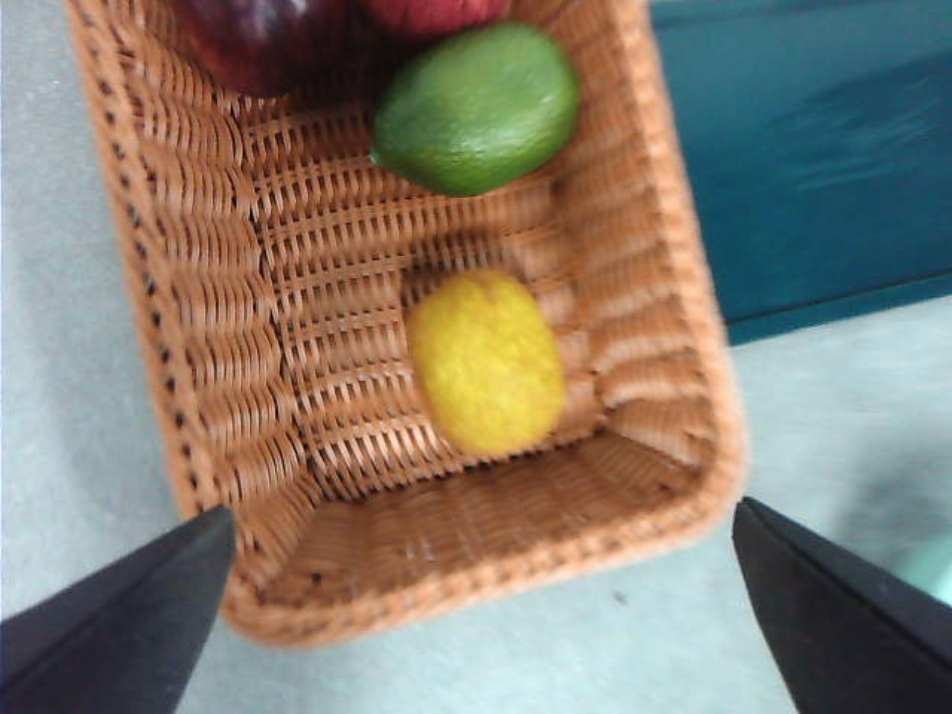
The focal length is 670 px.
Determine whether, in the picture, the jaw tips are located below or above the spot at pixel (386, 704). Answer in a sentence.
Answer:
The jaw tips appear above the spot at pixel (386, 704) in the picture.
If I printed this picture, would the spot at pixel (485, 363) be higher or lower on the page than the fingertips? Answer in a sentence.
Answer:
The spot at pixel (485, 363) is higher in the picture.
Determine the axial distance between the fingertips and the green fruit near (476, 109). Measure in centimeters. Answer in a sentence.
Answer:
The forward distance from the fingertips along the gripper's axis to the green fruit near (476, 109) is 15.2 cm.
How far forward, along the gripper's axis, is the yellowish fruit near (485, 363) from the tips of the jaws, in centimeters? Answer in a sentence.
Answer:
The approach-axis offset between the TCP and the yellowish fruit near (485, 363) is 11.8 cm.
